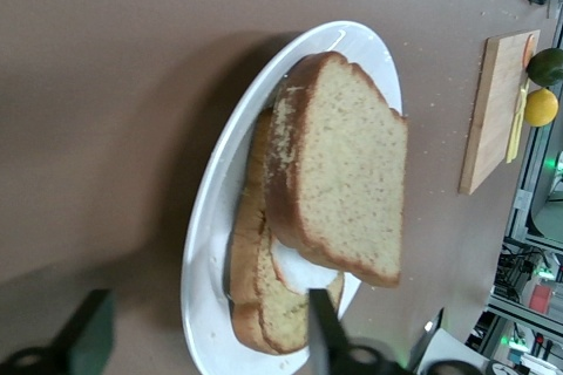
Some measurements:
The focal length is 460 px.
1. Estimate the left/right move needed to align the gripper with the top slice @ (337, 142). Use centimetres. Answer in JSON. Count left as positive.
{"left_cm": -5.9}
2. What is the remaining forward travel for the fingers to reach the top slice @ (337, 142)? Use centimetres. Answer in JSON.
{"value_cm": 6.4}
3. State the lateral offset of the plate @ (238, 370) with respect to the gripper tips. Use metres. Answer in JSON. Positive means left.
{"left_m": -0.010}
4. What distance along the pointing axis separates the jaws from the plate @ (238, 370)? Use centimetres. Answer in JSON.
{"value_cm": 7.9}
